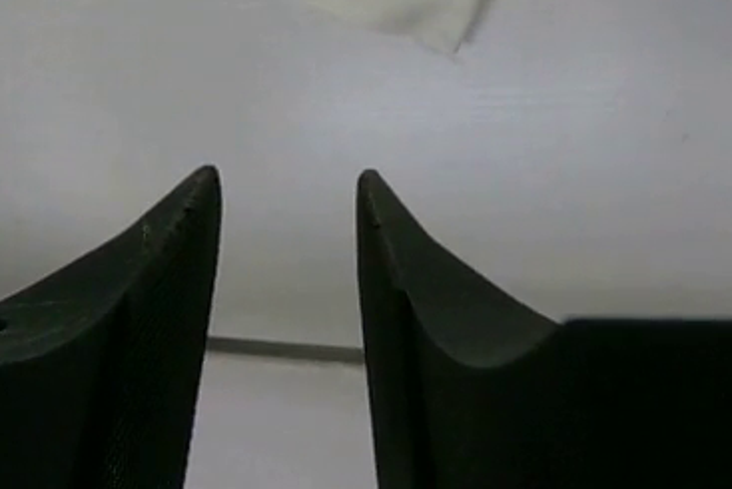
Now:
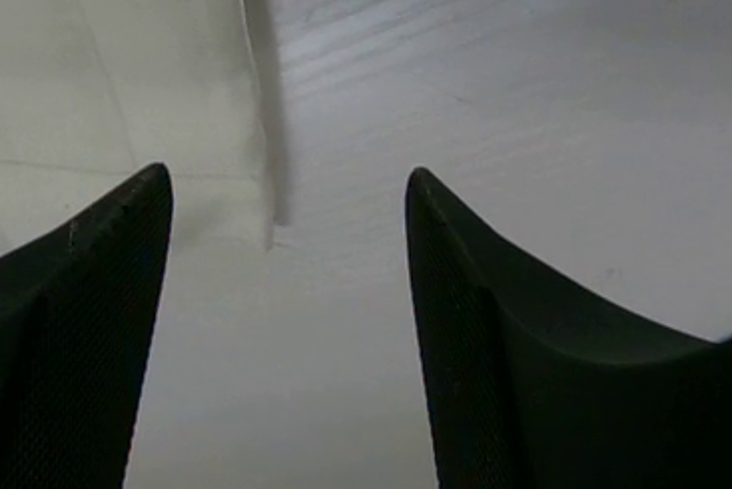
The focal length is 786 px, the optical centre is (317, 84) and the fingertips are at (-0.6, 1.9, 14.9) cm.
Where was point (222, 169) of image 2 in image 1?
out of view
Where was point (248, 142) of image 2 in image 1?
out of view
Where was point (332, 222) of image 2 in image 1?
[502, 48]
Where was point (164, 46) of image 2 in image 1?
out of view
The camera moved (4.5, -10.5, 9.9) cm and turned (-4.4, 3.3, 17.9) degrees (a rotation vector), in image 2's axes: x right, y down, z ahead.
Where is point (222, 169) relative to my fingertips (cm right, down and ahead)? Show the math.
Same point in image 1: out of view, so can't triangulate
Depth by eye ≈ 22.2 cm
Right of the camera = (x - centre x) * depth / focal length = (222 - 317) * 22.2 / 786 = -2.7 cm
Down from the camera = (y - centre y) * depth / focal length = (169 - 84) * 22.2 / 786 = 2.4 cm
Offset = (right, down, depth) - fingertips = (-2.7, 2.4, 22.2) - (-0.6, 1.9, 14.9) = (-2.1, 0.5, 7.3) cm
Would closing now pinch that exact spot? no
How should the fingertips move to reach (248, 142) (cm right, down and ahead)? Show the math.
Same point in image 1: out of view, so can't triangulate
Depth by eye ≈ 21.4 cm
Right of the camera = (x - centre x) * depth / focal length = (248 - 317) * 21.4 / 786 = -1.9 cm
Down from the camera = (y - centre y) * depth / focal length = (142 - 84) * 21.4 / 786 = 1.6 cm
Offset = (right, down, depth) - fingertips = (-1.9, 1.6, 21.4) - (-0.6, 1.9, 14.9) = (-1.3, -0.3, 6.5) cm
Would closing now pinch that exact spot? no
